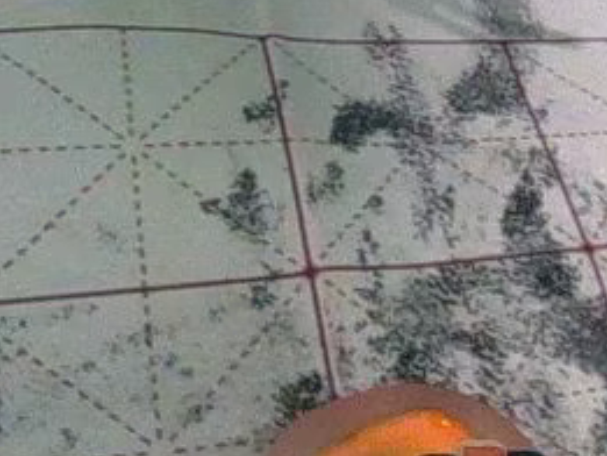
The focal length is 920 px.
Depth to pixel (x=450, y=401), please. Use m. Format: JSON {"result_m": 0.255}
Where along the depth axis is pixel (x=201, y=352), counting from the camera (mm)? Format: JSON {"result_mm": 269}
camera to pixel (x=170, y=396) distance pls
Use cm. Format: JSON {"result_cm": 26.1}
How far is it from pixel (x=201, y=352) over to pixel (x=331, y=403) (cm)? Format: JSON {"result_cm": 4.2}
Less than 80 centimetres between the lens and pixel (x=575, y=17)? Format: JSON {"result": true}
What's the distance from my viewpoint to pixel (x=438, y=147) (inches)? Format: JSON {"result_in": 12.8}
